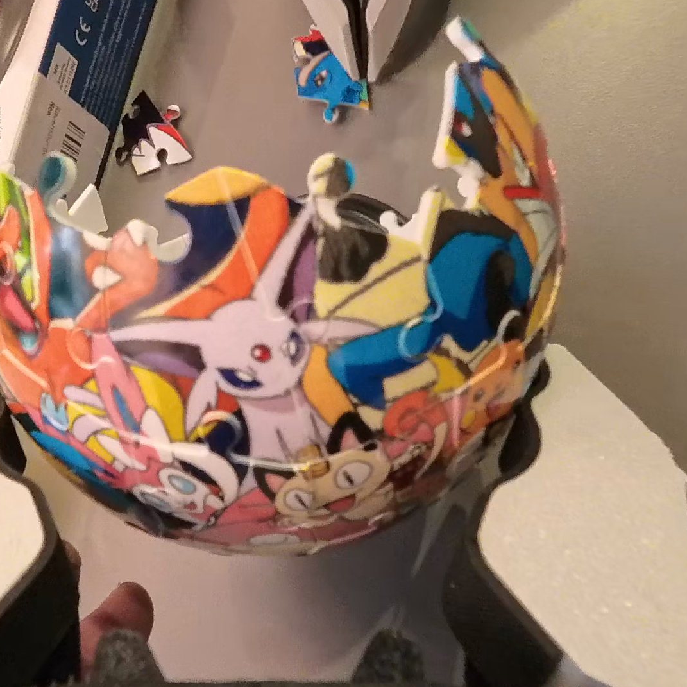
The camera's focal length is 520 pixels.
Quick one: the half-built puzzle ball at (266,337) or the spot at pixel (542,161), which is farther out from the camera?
the spot at pixel (542,161)
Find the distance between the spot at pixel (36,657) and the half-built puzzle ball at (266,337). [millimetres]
~53 mm
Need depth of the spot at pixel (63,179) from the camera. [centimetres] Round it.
~7 cm
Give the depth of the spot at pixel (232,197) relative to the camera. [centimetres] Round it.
~6 cm
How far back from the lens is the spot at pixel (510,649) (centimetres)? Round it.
~7 cm
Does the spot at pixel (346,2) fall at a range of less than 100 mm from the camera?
no
